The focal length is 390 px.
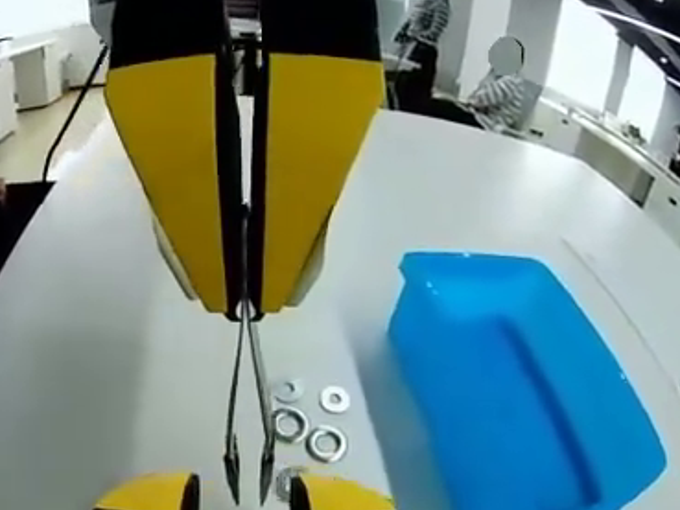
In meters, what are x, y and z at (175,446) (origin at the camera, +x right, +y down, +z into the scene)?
(-0.071, 0.086, 0.147)

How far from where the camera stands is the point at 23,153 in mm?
1994

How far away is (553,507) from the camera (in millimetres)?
156

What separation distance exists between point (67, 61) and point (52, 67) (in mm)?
343

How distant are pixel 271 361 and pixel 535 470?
164 millimetres

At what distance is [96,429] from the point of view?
14.0cm

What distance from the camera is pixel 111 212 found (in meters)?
0.29

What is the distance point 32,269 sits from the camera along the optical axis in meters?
0.21

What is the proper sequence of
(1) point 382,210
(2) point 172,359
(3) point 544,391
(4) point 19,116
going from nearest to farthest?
(2) point 172,359
(3) point 544,391
(1) point 382,210
(4) point 19,116

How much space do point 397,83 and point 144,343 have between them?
239.0cm

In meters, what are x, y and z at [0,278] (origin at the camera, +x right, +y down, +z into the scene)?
(-0.234, 0.010, 0.197)

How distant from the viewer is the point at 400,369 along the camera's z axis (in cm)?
21.7

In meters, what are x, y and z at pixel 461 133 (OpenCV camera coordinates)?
(0.255, -0.247, 0.742)

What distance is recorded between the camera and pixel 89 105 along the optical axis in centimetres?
296.5

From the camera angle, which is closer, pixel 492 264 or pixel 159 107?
pixel 159 107

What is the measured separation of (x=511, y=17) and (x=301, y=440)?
14.474 feet

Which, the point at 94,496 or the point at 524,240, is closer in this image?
the point at 94,496

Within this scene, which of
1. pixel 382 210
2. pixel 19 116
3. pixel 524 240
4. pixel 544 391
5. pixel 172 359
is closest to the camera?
pixel 172 359

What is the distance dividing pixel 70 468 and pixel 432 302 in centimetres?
18.7

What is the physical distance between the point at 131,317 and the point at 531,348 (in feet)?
0.87

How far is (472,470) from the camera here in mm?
143

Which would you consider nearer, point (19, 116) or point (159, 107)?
point (159, 107)

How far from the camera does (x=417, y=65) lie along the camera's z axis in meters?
2.12
